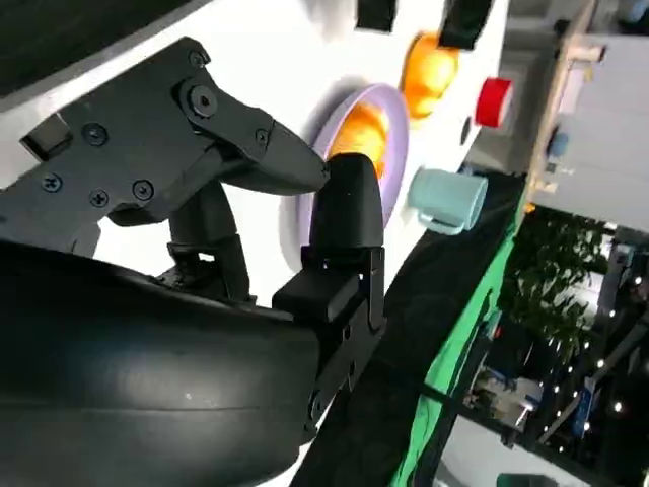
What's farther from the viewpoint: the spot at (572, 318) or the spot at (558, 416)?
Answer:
the spot at (558, 416)
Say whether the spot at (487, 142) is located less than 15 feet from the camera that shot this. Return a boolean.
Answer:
true
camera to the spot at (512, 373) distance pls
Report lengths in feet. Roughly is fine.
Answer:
10 feet
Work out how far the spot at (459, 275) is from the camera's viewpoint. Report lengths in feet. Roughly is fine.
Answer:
3 feet
